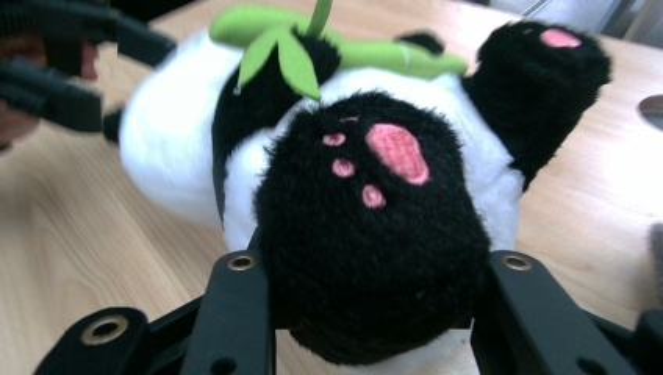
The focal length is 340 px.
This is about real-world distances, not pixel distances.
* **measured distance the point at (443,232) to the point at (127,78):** 42.5cm
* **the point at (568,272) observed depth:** 18.8cm
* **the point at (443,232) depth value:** 6.6cm
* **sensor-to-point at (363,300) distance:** 6.4cm
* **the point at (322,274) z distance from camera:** 6.5cm
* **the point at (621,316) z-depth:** 17.1cm
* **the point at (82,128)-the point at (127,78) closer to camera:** the point at (82,128)
